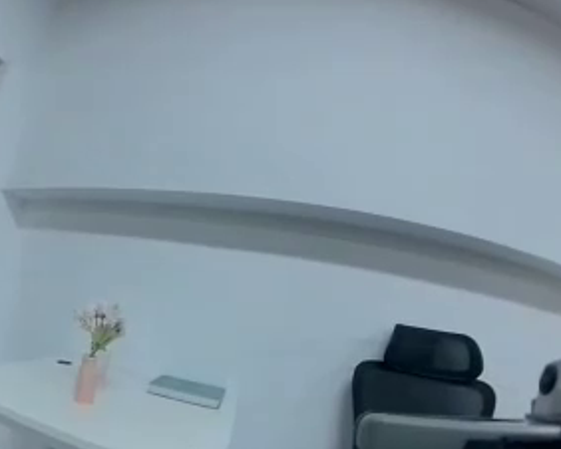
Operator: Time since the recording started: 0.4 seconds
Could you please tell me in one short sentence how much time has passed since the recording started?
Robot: 0.4 seconds have passed since the recording started.
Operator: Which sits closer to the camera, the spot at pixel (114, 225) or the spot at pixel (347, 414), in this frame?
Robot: the spot at pixel (347, 414)
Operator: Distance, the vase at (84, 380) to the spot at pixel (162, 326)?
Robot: about 46.4 cm
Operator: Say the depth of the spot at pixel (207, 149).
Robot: about 111.3 cm
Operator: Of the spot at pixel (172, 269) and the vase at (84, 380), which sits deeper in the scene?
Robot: the spot at pixel (172, 269)
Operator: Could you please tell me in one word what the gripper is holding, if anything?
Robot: Nothing
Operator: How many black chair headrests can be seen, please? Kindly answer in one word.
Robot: One
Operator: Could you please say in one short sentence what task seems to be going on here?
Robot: No clear task can be made out from this view.
